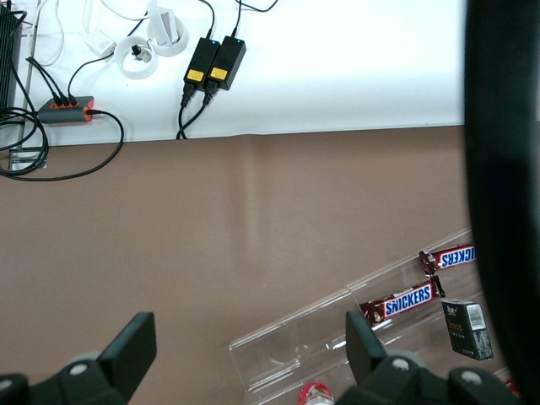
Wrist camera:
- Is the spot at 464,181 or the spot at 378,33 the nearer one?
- the spot at 464,181
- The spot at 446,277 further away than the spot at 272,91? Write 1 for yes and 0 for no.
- 0
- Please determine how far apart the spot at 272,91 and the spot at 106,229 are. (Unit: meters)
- 0.406 m
